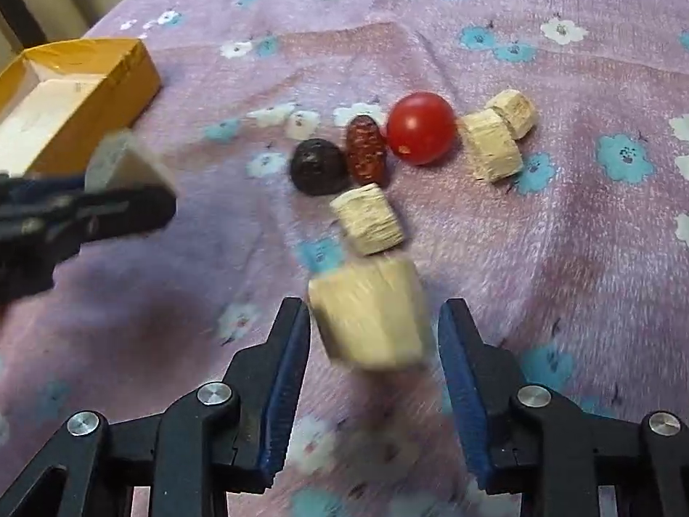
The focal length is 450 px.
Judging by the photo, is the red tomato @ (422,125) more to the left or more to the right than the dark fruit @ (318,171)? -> Right.
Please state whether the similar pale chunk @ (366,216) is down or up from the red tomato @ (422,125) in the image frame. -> Down.
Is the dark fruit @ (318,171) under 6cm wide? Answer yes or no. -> Yes.
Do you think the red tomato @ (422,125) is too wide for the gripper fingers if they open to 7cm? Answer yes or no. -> No.
